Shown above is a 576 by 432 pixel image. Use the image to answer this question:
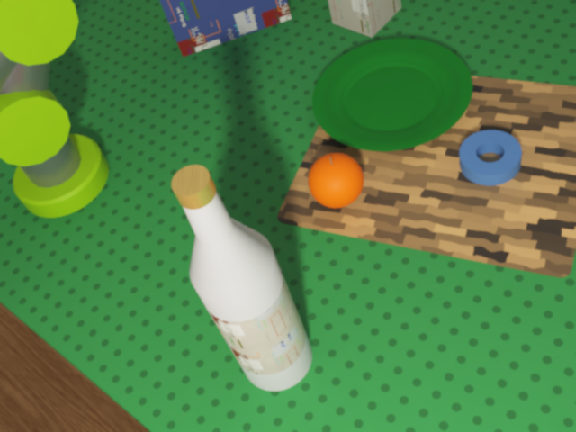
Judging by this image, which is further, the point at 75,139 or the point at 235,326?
the point at 75,139

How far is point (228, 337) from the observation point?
0.678m

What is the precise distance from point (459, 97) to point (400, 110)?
7.6 centimetres

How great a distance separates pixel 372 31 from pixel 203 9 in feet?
0.813

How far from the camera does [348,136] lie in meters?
0.932

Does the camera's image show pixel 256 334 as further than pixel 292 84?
No

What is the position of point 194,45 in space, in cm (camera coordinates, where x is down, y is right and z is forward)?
(-26.0, -14.2, 111.1)

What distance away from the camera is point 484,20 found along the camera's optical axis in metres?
1.030

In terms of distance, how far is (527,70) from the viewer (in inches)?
37.60

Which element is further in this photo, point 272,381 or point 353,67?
point 353,67

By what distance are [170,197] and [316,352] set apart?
0.306m

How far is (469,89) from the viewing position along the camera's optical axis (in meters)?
0.934

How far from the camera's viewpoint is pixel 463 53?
3.277ft

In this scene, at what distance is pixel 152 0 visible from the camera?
48.45 inches

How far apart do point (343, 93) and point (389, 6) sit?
0.167m

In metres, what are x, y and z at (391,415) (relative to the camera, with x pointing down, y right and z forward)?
(0.196, 0.101, 0.717)

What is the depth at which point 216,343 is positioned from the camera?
0.806 m
